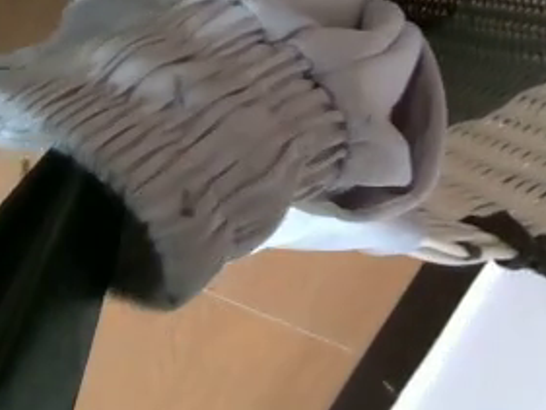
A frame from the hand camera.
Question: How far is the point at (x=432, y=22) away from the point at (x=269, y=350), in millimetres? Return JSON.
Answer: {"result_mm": 466}

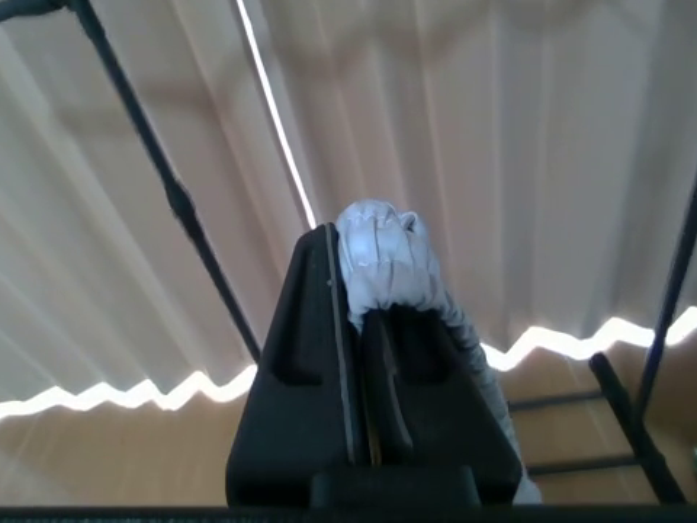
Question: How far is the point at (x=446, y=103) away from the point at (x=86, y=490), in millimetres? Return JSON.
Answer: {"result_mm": 1406}

